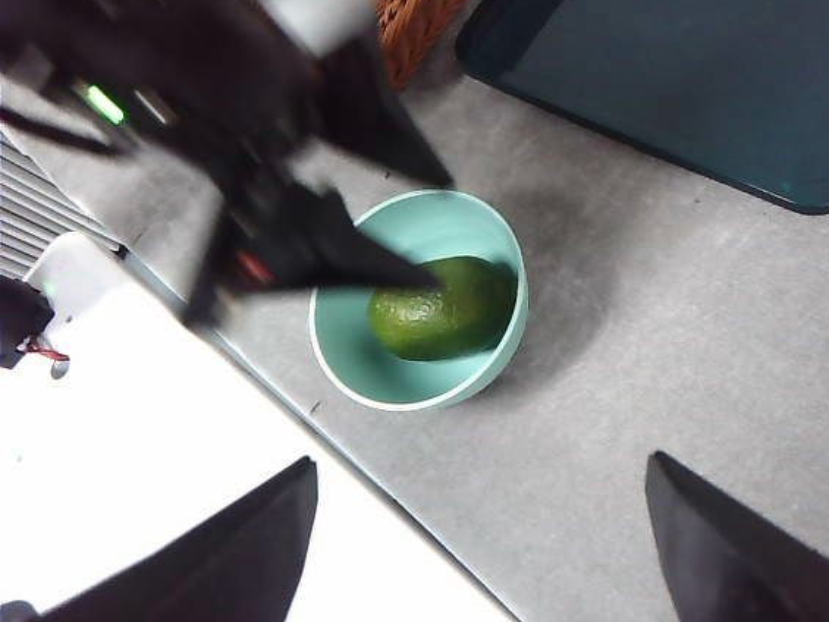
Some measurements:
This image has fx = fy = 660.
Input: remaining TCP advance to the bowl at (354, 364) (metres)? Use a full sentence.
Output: Moving straight along its axis, the tool tip reaches the level of the bowl at (354, 364) after 0.216 m.
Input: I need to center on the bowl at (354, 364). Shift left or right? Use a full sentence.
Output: The bowl at (354, 364) is positioned to the gripper's left.
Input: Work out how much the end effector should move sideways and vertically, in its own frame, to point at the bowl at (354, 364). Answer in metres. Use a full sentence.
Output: The sideways and vertical offset from the gripper's axis to the bowl at (354, 364) is 0.068 m left and 0.080 m down.
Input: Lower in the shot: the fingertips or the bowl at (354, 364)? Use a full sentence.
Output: The fingertips are lower in the shot.
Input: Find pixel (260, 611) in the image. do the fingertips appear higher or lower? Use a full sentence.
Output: In the image, the fingertips appear higher than pixel (260, 611).
